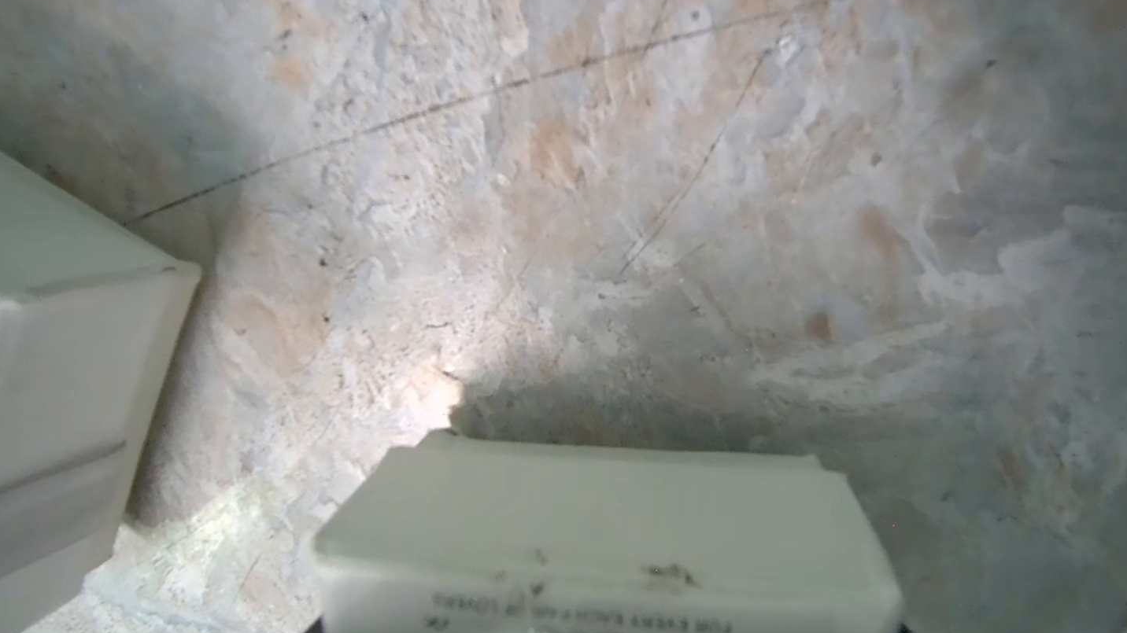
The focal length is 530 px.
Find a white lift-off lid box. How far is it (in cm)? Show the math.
Location: (554, 588)
Edge pixels: (324, 604), (900, 615)
Size in pixels = √((900 - 324)² + (615 - 604)²) = 576 px
Actual size ≈ 7.1 cm
Depth = focal length × actual size / size in pixels = 530 × 7.1 / 576 = 6.5 cm
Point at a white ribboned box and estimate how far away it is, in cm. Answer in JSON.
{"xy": [3, 313], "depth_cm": 7.2}
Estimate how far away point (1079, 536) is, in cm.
9.3
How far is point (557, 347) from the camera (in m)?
0.100
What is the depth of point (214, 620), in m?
0.124
